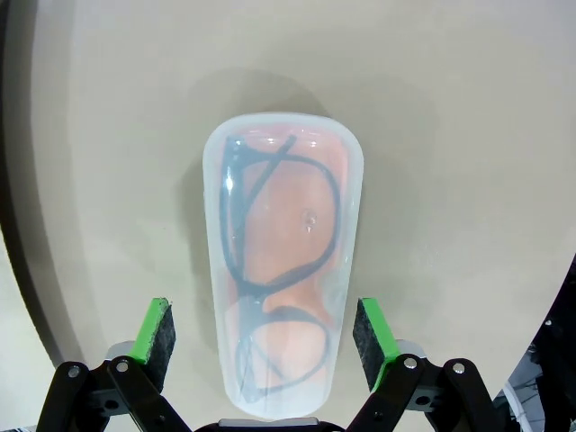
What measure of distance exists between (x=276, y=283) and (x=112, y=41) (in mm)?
141

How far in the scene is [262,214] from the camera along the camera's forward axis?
5.70 inches

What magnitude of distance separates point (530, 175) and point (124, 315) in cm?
25.2

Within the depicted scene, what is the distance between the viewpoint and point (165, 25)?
11.8cm

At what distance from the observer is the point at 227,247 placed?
0.152 metres

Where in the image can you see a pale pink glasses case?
(283, 225)

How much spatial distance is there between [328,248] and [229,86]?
86mm

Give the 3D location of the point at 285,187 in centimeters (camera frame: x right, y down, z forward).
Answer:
(-0.1, -1.5, 14.1)

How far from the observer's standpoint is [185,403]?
0.218 metres

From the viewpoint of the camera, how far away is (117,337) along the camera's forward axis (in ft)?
0.625

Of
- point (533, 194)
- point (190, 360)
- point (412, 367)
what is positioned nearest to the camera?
point (412, 367)

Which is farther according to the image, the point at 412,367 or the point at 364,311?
the point at 364,311

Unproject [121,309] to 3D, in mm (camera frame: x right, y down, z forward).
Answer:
(-103, 54, 179)

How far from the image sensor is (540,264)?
0.536 ft

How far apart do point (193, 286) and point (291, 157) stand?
89mm

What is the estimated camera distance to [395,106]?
13.2cm

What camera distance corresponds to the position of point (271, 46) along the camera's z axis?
0.123 metres

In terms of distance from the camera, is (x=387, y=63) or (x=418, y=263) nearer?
(x=387, y=63)
